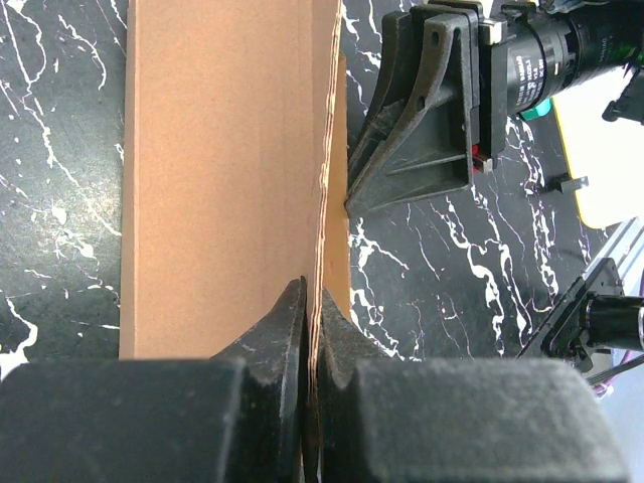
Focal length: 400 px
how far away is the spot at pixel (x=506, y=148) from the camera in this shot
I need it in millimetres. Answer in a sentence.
Measured from the camera, the spot at pixel (x=506, y=148) is 418 mm away.
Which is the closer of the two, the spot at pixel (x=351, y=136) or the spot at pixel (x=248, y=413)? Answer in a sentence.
Out of the spot at pixel (x=351, y=136) and the spot at pixel (x=248, y=413), closest to the camera is the spot at pixel (x=248, y=413).
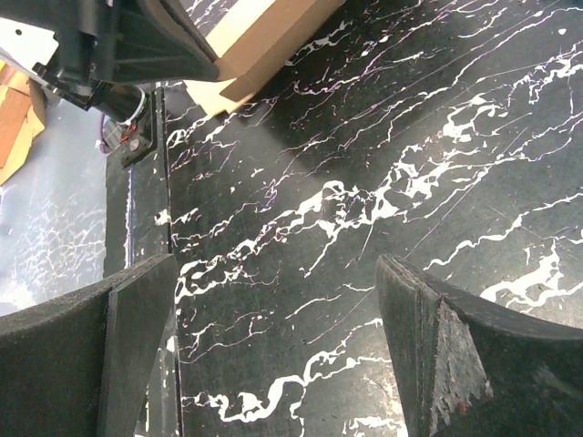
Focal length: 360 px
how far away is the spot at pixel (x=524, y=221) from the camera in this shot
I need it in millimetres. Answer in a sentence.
Measured from the camera, the spot at pixel (x=524, y=221) is 237 mm away.
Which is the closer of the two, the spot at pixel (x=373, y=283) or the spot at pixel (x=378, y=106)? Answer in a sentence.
Out of the spot at pixel (x=373, y=283) and the spot at pixel (x=378, y=106), closest to the camera is the spot at pixel (x=373, y=283).
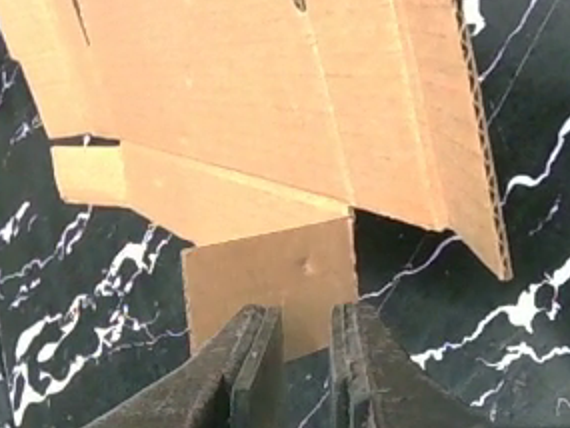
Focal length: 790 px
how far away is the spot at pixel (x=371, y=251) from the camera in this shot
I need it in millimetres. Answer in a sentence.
Measured from the camera, the spot at pixel (x=371, y=251) is 251 mm away.
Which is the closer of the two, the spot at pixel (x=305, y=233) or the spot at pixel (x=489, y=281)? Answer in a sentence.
Out of the spot at pixel (x=305, y=233) and the spot at pixel (x=489, y=281), closest to the camera is the spot at pixel (x=305, y=233).
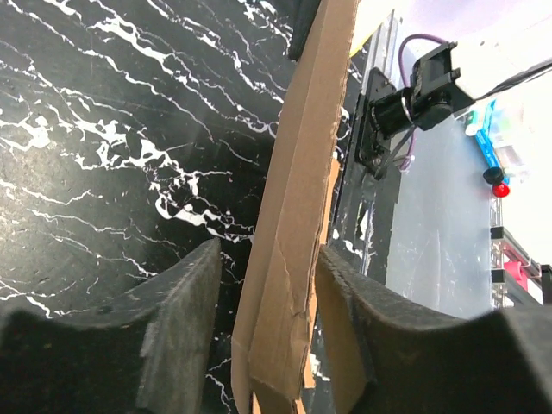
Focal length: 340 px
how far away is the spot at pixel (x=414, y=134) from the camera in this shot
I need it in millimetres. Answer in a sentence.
Measured from the camera, the spot at pixel (x=414, y=134) is 630 mm away.
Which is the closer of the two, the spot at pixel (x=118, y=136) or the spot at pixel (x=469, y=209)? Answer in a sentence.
Out of the spot at pixel (x=118, y=136) and the spot at pixel (x=469, y=209), closest to the camera is the spot at pixel (x=118, y=136).
